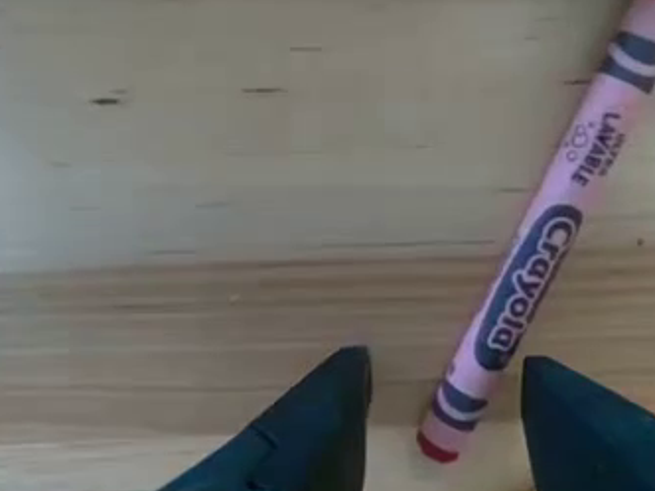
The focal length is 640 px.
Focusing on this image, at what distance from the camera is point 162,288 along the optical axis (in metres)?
0.098

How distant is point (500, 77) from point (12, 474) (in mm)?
98

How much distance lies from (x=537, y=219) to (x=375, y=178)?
25 millimetres

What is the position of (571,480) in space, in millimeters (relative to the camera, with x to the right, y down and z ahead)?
(32, 31, 79)

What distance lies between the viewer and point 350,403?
0.083m

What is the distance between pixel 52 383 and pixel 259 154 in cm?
4.8

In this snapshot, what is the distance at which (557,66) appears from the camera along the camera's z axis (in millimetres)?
88

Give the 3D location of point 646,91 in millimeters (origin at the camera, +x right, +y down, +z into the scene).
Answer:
(45, -22, 87)

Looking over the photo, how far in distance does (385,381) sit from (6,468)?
0.063 meters

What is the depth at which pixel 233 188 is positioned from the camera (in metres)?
0.093

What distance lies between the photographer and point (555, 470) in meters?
0.084

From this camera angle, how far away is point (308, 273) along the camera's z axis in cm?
9.7

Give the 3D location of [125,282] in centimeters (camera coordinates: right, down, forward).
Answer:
(-2.9, 0.6, 9.7)

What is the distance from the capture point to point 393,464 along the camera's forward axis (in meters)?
0.107

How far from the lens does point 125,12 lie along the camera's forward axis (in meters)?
0.086

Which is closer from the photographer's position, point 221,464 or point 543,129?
point 221,464

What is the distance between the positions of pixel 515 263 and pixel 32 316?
7.3 centimetres

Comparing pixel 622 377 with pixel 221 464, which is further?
pixel 622 377

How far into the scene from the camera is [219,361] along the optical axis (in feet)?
0.332

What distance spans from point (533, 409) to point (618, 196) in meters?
0.035
